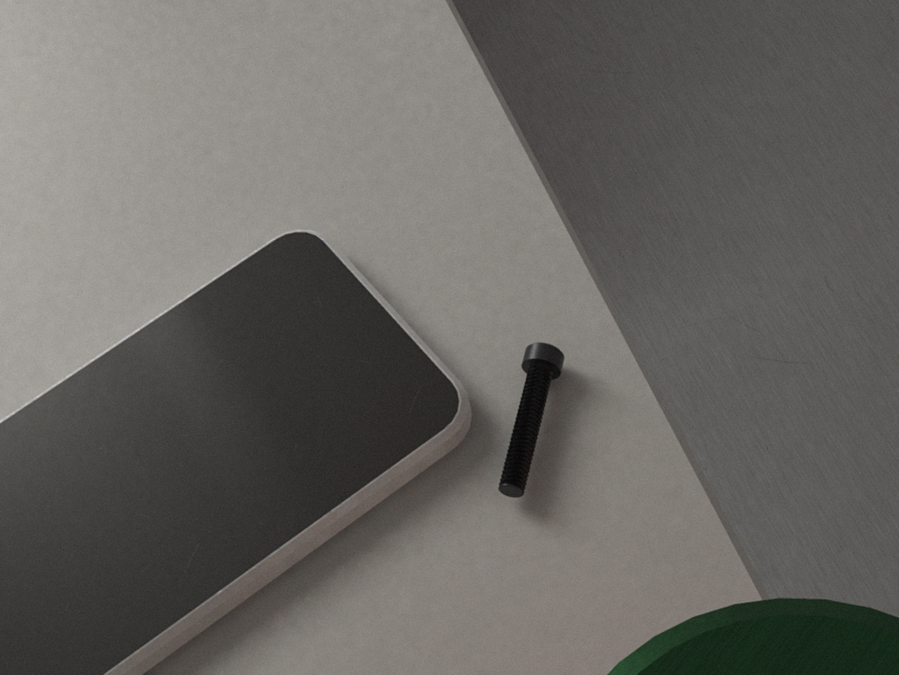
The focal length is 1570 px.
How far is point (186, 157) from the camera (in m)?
0.42
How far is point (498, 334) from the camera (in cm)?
37.5
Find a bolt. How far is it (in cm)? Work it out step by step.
Position in the image: (530, 415)
Endpoints: (509, 496), (547, 343)
Span in pixels = sqrt((547 - 509)**2 + (496 - 343)**2) = 158 px
True span ~ 3.7 cm
Distance from the camera = focal length * true span / span in pixels = 1570 * 3.7 / 158 = 36.8 cm
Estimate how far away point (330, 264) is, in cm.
38.4
